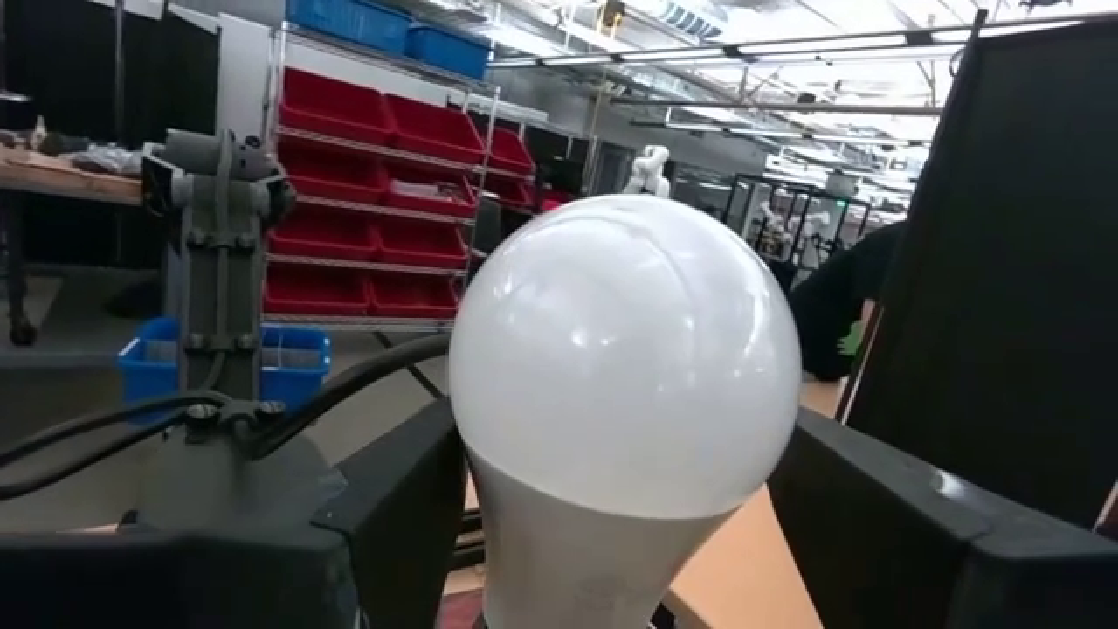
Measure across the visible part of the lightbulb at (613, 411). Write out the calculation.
Real size ≈ 5.4 cm
Edges: (453, 411), (795, 411)
Size in the image = 795 - 453 = 342 px
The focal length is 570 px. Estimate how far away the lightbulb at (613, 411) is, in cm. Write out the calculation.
Depth = focal length * real size / size in the image = 570 * 5.4 / 342 = 9.0 cm
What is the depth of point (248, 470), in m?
0.20
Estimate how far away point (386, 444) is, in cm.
7.8
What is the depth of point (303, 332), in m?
2.09
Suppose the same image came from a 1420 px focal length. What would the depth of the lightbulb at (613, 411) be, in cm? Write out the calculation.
Depth = focal length * real size / size in the image = 1420 * 5.4 / 342 = 22.4 cm
